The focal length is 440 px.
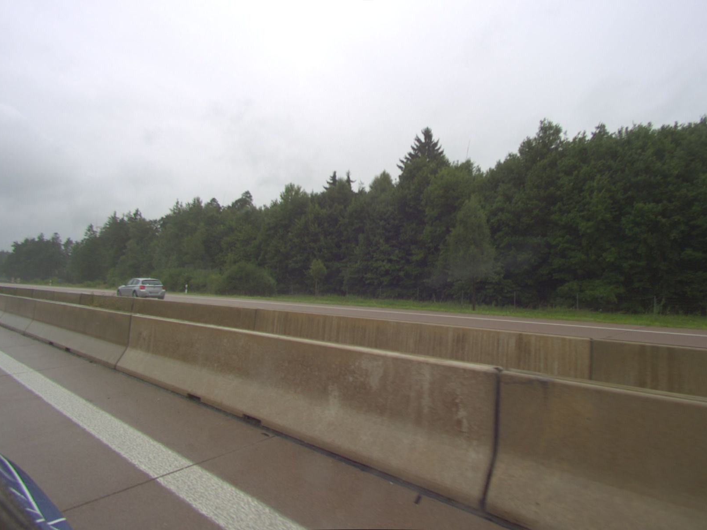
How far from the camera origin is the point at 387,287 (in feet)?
181

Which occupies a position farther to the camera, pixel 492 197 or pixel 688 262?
pixel 492 197

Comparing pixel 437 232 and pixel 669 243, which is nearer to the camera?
pixel 669 243

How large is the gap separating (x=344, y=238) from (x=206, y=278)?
64.7ft

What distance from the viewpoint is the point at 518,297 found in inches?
1658

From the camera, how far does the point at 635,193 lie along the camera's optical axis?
36.1m

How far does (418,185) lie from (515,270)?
17916 millimetres

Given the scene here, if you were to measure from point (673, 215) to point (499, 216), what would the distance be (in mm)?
14415

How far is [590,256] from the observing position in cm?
3851

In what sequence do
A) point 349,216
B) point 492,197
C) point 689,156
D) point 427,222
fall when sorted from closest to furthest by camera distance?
point 689,156, point 492,197, point 427,222, point 349,216

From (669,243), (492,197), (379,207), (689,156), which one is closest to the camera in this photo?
(669,243)

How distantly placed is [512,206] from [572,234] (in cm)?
831

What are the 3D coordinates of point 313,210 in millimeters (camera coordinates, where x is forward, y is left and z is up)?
(66021, 5839, 7868)

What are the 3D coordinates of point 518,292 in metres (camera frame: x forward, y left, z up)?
(41.81, -15.89, -2.59)

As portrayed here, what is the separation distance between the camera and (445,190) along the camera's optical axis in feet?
160

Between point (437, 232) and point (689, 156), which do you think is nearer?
point (689, 156)

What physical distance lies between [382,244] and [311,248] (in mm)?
15765

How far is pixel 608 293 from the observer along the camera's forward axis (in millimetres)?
35634

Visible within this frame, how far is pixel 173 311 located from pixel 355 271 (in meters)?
44.5

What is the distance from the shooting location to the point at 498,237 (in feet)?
142

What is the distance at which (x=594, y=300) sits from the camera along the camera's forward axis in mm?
38137

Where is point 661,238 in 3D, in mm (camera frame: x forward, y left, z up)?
(34188, -24566, 2028)

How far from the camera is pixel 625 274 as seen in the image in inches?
1443
